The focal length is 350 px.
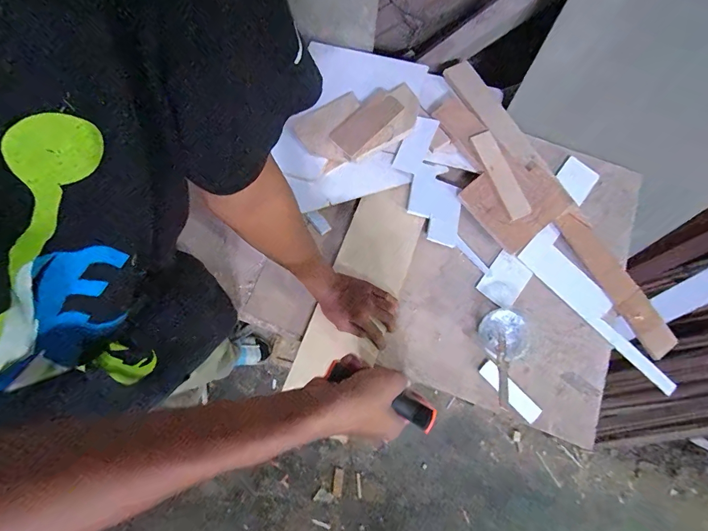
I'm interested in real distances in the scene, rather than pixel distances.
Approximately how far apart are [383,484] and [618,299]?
1.020m

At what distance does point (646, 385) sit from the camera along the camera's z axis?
0.993 meters

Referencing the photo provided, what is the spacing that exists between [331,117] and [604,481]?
153.7 cm

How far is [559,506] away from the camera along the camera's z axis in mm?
1246

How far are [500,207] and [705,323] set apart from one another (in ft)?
2.567

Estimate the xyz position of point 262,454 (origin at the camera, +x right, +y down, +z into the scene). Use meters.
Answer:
(-0.070, 0.144, 0.266)

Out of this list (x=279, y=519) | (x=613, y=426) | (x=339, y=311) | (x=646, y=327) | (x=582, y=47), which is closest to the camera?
(x=339, y=311)

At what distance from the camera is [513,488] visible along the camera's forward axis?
1.259m

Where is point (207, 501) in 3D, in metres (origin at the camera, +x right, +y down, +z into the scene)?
(-0.509, 0.821, 1.208)

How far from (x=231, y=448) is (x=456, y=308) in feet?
1.552

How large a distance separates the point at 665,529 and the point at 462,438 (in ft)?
2.399

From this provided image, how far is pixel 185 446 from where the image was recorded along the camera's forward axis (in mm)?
256

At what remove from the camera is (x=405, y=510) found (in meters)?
1.218

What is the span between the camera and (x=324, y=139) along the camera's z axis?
0.664 m

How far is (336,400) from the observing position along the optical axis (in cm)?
29.3

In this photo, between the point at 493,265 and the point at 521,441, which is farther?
the point at 521,441

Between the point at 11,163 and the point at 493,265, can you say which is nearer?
the point at 11,163

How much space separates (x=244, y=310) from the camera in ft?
2.069

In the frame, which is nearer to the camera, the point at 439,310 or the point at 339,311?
the point at 339,311

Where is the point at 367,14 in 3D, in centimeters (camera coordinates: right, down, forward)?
(2.8, -51.7, 71.8)

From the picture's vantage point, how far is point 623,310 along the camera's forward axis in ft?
2.085

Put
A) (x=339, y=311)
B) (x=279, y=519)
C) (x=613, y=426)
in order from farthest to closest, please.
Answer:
(x=279, y=519)
(x=613, y=426)
(x=339, y=311)

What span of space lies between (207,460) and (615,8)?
3.131 ft
